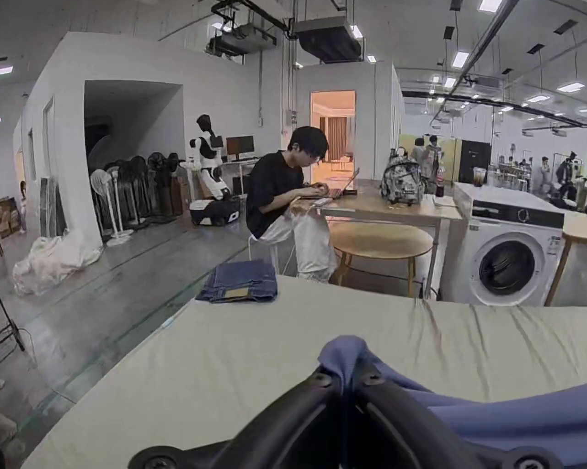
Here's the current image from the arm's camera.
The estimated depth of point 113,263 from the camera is 2.723 m.
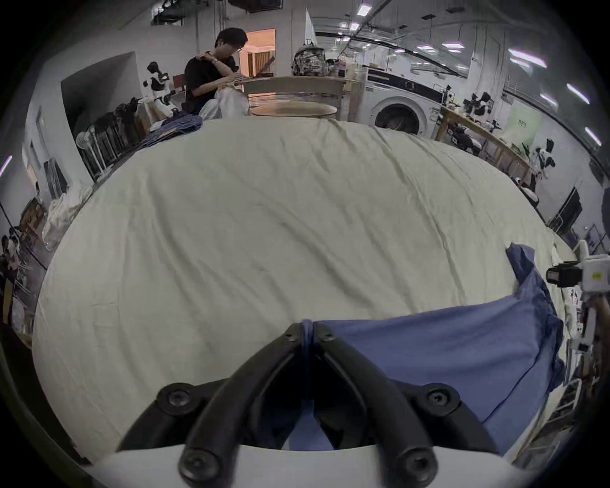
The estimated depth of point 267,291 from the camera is 0.186 m.
